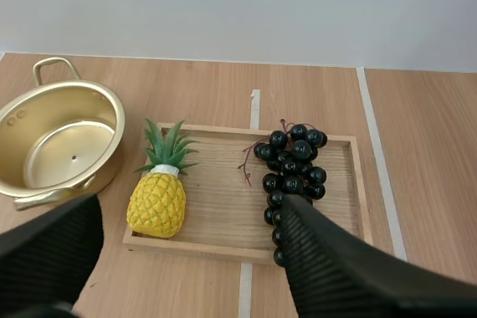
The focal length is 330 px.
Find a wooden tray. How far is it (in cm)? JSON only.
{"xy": [224, 226], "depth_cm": 36.6}
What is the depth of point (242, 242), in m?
0.355
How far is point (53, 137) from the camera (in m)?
0.444
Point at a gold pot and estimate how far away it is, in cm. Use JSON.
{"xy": [48, 150], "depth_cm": 43.4}
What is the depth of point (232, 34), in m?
0.492
